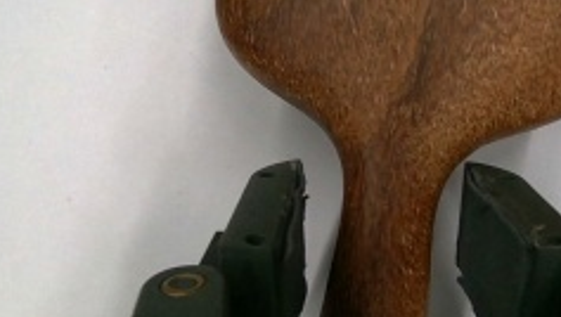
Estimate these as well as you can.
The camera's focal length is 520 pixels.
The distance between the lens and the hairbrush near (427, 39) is 3.5 inches.
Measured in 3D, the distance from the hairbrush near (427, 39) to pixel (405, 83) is 0.3 inches.
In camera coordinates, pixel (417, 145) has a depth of 3.5 inches.
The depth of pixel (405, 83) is 3.6 inches.
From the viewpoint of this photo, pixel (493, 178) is 3.7 inches away.
